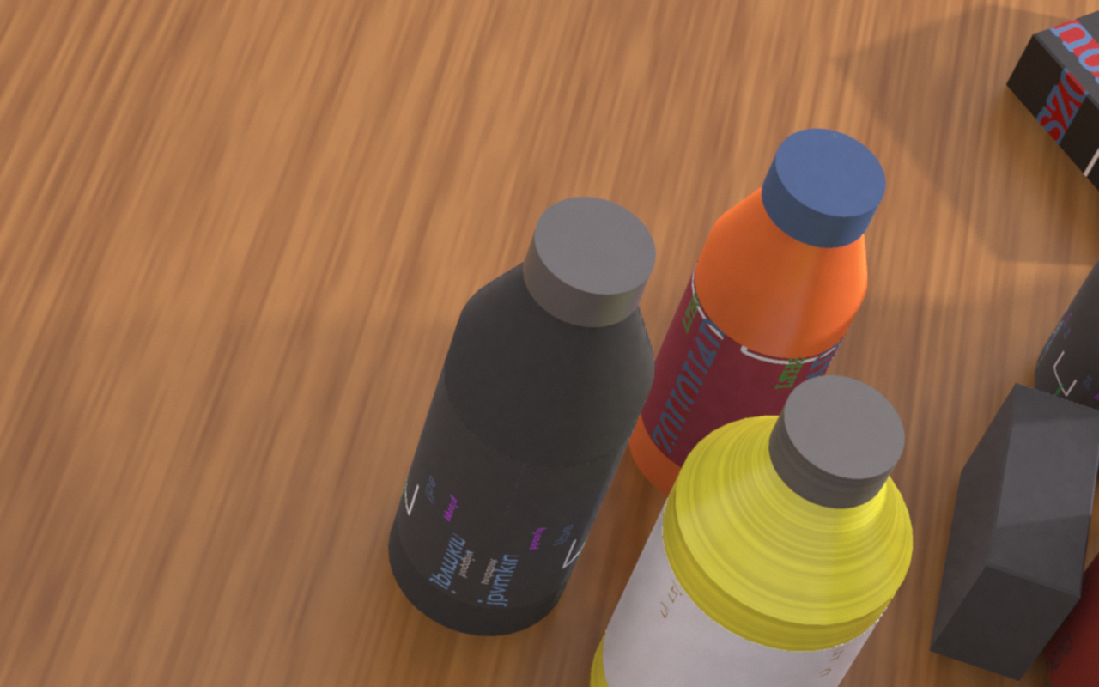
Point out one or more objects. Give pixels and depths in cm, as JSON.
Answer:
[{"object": "bottle", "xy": [769, 550], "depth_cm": 62.3}]

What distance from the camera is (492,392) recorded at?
0.636 metres

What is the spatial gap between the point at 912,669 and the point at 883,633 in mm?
13

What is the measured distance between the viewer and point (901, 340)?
2.665 feet

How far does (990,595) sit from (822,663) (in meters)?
0.089

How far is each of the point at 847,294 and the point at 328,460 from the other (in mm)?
158

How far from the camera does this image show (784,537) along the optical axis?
621mm

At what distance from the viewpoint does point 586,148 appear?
0.832 meters

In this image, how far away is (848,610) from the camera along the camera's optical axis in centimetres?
63.0

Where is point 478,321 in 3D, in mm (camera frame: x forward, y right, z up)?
(641, -18, 5)

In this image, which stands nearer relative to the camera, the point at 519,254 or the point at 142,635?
the point at 142,635

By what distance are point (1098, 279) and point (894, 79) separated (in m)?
0.144

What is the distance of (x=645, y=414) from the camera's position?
2.456 feet

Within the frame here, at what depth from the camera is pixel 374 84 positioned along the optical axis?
2.716 ft

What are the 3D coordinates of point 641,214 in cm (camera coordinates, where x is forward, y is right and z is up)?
(82.0, 2.9, 4.1)

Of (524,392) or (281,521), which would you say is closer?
(524,392)

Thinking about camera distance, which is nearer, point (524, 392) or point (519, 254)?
point (524, 392)

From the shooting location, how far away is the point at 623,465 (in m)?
0.759
